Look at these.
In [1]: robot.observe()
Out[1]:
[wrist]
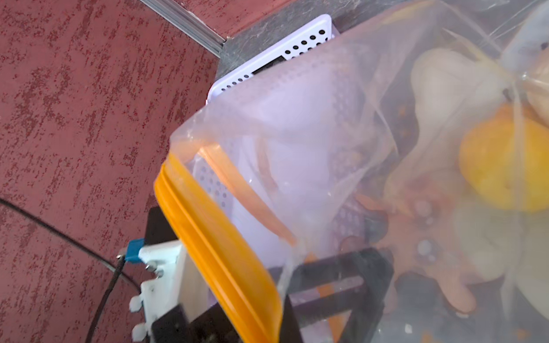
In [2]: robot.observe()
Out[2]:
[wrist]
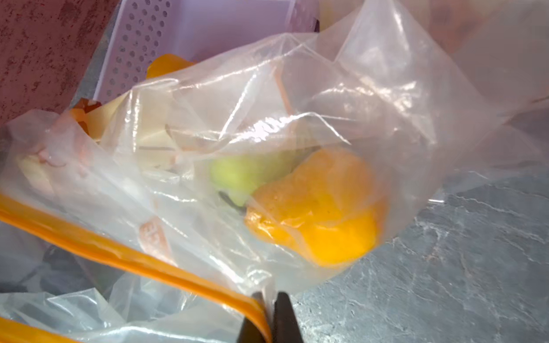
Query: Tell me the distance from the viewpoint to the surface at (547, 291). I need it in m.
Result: 0.246 meters.
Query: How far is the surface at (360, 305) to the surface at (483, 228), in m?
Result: 0.131 meters.
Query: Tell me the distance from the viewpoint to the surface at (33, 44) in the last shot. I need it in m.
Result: 0.498 meters.
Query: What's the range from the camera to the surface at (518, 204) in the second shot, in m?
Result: 0.257 meters.
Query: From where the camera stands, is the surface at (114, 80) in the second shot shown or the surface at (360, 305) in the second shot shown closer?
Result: The surface at (360, 305) in the second shot shown.
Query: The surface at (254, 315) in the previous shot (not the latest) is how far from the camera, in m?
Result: 0.077 meters.
